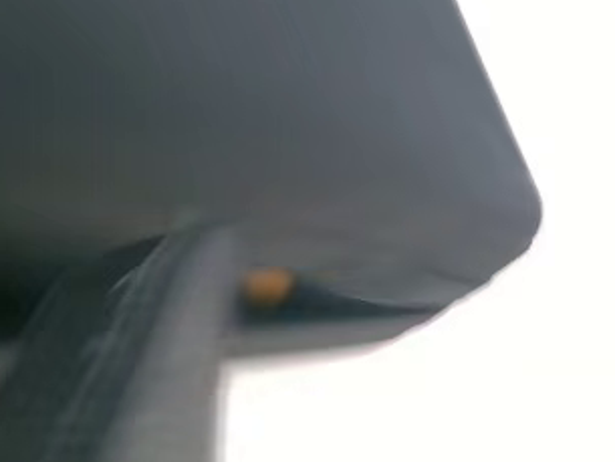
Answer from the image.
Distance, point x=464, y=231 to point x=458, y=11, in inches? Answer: 2.3
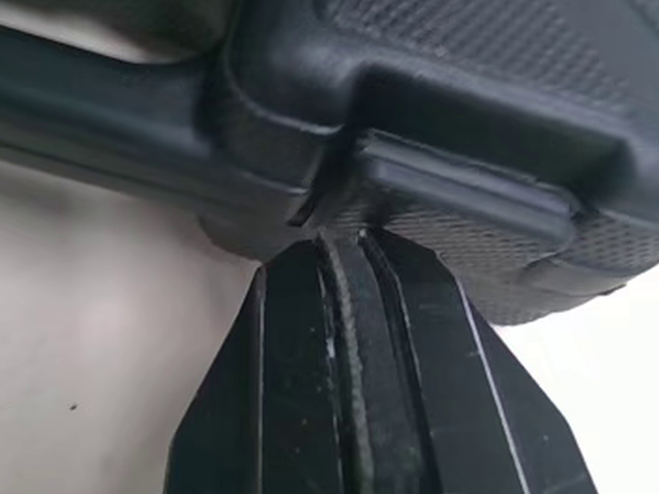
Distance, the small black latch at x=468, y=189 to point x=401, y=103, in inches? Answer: 0.5
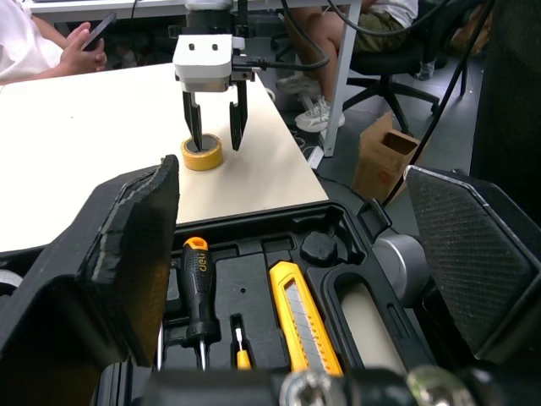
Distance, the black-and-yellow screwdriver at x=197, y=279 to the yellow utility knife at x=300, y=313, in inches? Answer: 3.3
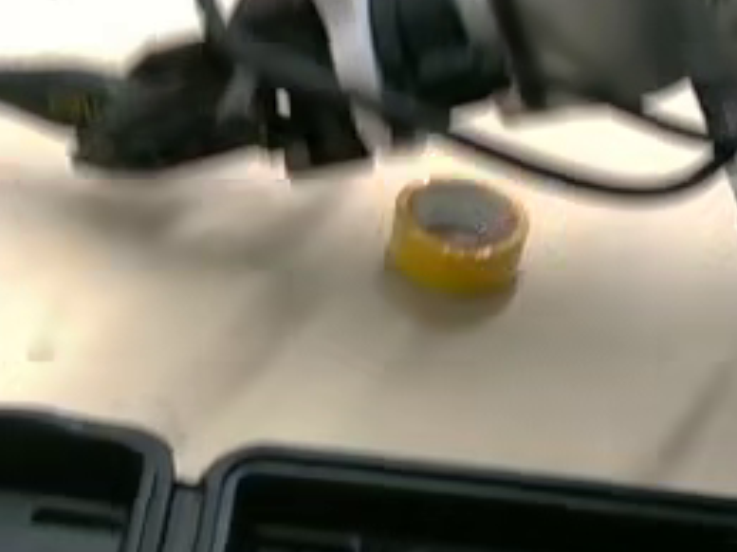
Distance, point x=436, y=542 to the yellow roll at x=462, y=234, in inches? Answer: 5.3
